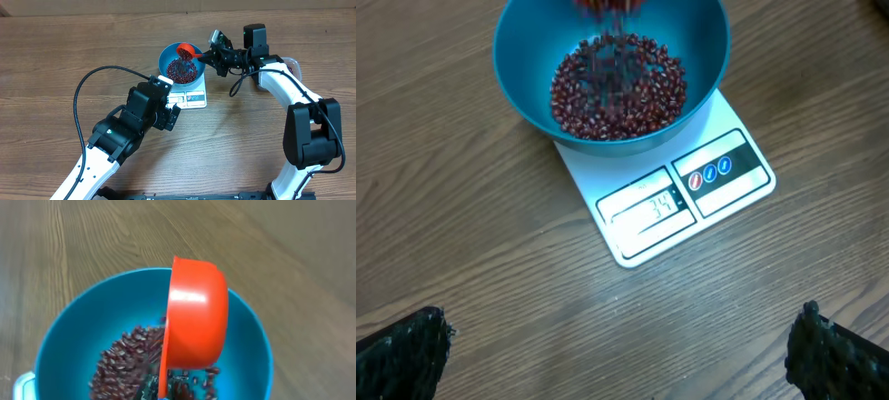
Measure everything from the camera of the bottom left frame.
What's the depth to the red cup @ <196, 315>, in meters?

0.103m

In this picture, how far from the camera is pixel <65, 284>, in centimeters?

35.8cm

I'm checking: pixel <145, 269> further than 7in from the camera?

yes

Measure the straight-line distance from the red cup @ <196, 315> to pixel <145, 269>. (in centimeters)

13.0cm

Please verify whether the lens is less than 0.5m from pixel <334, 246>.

yes

